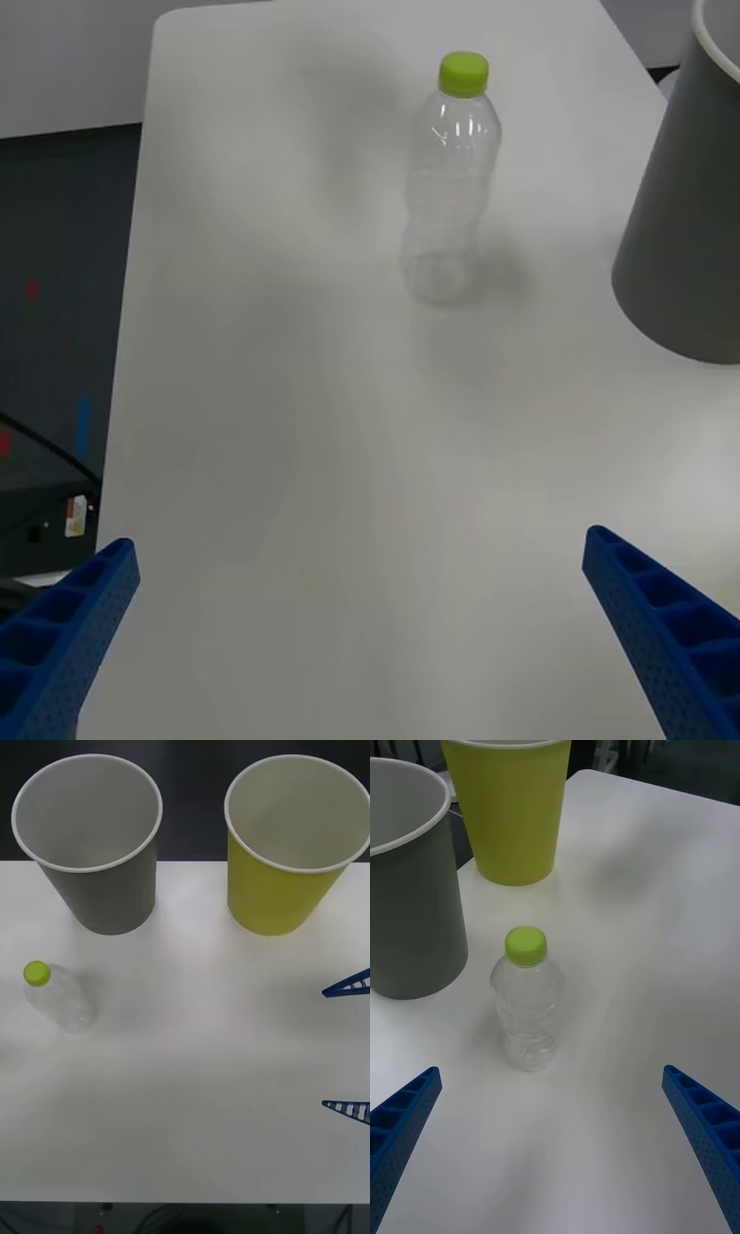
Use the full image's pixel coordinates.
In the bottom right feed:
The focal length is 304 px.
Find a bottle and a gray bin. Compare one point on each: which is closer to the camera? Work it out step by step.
Bottle: at (528, 1006), depth: about 25.5 cm
Gray bin: at (409, 895), depth: about 29.7 cm
Depths: 25.5 < 29.7
Answer: bottle
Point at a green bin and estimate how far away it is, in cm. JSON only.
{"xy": [508, 810], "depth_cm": 45.7}
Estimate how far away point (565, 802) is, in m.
0.791
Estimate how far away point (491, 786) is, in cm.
42.7
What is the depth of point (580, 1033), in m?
0.411
